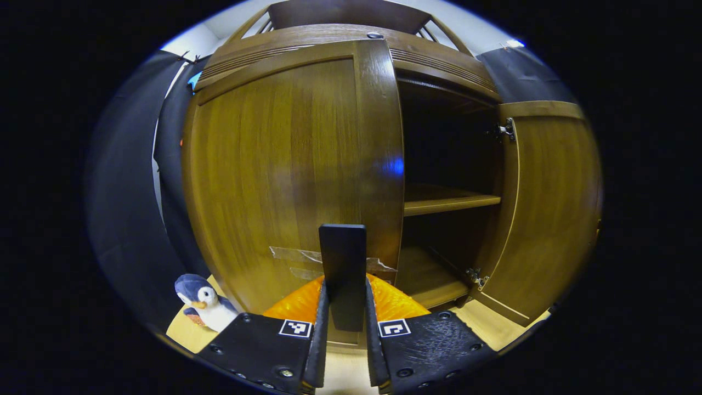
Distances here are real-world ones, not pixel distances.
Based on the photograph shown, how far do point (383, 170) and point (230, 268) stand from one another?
9.57 inches

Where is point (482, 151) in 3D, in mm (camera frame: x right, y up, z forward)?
(283, 115, 283)

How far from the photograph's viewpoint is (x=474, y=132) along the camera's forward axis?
0.295 m

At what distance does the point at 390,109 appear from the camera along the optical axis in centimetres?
13.3

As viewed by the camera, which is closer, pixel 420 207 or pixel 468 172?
pixel 420 207

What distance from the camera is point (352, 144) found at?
143mm

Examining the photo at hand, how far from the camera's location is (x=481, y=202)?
230 millimetres

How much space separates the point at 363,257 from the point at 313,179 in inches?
3.42

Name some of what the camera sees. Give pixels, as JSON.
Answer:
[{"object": "plush penguin", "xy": [205, 302]}]

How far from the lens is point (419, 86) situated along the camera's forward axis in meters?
0.207

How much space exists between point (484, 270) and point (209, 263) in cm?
53.0

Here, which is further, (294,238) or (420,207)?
(420,207)

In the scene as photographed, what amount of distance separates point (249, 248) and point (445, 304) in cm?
50.0

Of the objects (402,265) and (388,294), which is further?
(402,265)

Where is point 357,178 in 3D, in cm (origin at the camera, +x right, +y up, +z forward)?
(0.6, 2.0, 14.9)

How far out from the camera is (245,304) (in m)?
0.206

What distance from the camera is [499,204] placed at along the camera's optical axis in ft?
0.836

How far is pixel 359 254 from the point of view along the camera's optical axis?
109 mm
